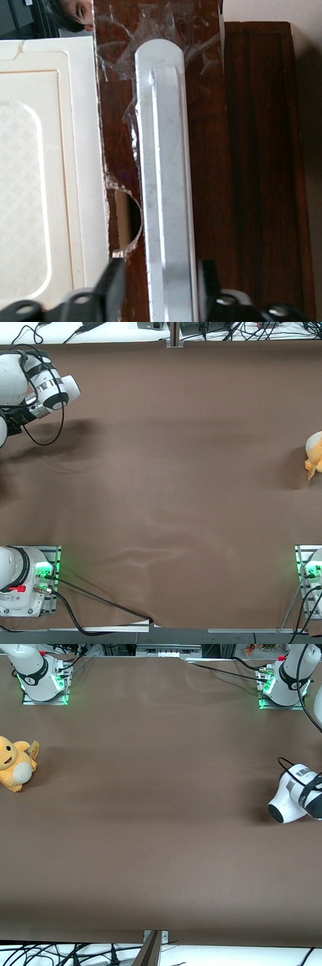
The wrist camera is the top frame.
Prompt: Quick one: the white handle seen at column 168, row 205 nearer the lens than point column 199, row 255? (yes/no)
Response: yes

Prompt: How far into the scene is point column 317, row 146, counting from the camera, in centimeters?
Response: 27.8 centimeters

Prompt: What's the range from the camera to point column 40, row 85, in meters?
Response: 0.321 meters

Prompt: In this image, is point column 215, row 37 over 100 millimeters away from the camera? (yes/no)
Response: yes

